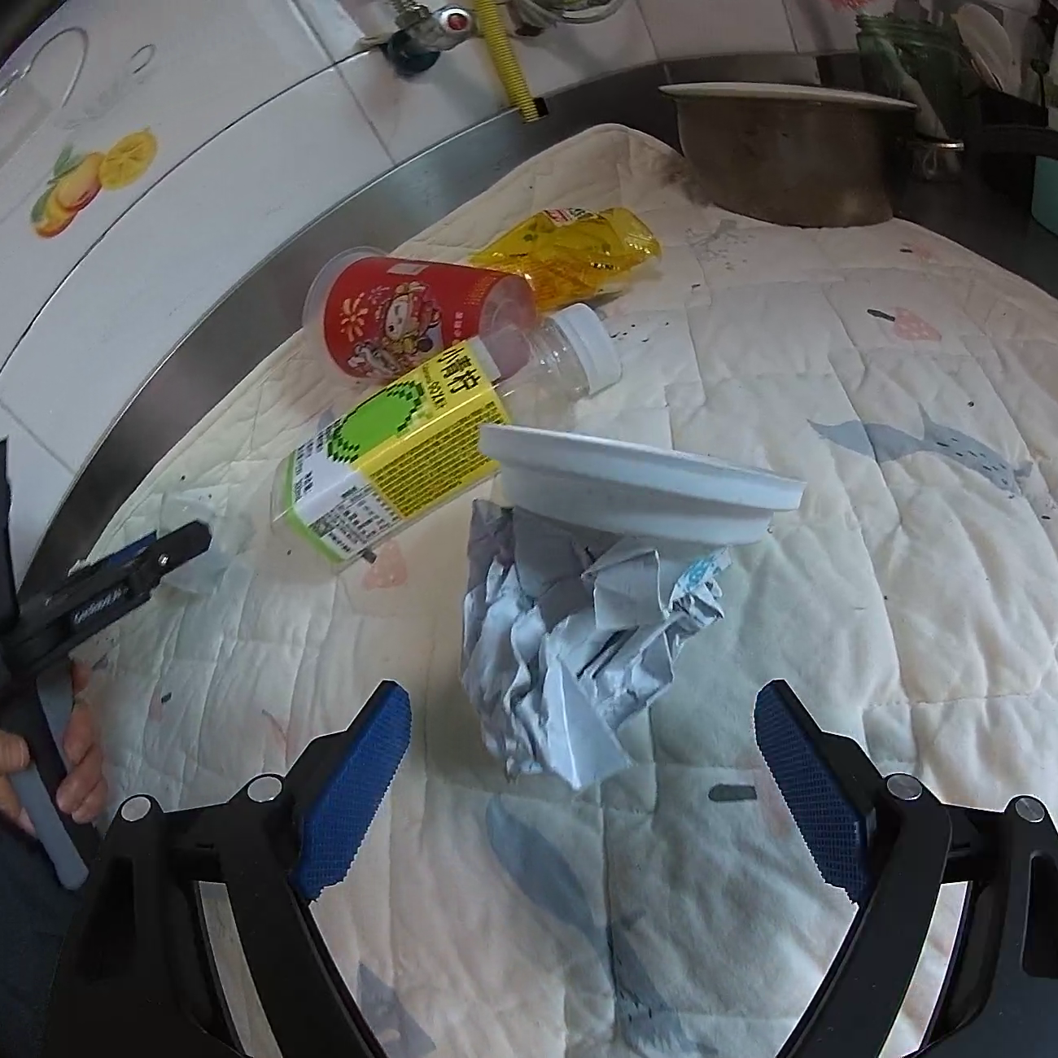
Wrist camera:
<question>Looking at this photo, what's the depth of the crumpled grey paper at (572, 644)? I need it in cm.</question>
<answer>Around 11.4 cm.</answer>
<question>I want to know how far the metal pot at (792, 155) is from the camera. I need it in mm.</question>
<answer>211 mm.</answer>
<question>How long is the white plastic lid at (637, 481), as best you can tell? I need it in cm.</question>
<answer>I make the white plastic lid at (637, 481) about 6.7 cm.</answer>
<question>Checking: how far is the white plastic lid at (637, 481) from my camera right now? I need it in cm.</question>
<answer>Depth: 10.1 cm.</answer>
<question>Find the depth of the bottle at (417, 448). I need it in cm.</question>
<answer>The camera is 18.5 cm from the bottle at (417, 448).</answer>
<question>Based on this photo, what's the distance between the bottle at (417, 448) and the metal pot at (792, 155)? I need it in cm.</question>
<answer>Straight line: 27.8 cm.</answer>
